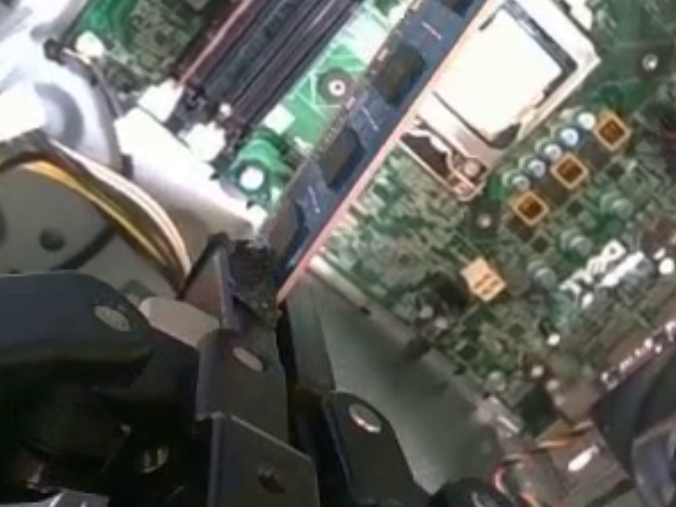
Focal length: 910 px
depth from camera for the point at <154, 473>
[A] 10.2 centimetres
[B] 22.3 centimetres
A
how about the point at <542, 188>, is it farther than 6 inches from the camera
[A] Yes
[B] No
A
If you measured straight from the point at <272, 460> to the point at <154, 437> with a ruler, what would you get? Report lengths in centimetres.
2.1 centimetres.
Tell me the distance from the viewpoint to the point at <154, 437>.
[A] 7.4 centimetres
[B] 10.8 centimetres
B
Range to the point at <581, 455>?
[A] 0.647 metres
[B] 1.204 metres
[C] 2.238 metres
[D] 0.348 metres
D
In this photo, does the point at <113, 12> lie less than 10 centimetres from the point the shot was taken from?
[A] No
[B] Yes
A
